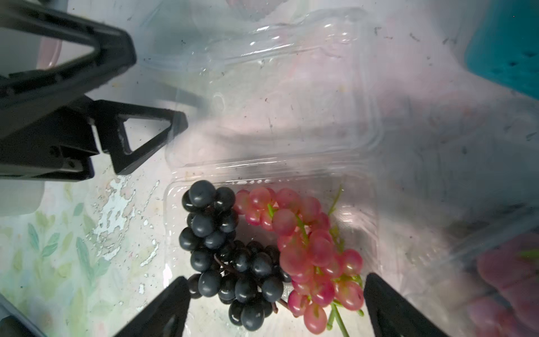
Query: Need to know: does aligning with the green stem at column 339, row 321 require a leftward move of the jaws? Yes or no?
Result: no
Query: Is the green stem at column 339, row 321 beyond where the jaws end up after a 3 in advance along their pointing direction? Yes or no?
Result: no
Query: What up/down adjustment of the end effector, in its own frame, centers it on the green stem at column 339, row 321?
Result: down 3.7 in
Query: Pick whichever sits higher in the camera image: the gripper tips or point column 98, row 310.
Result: the gripper tips
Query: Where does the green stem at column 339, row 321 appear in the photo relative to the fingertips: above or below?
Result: below
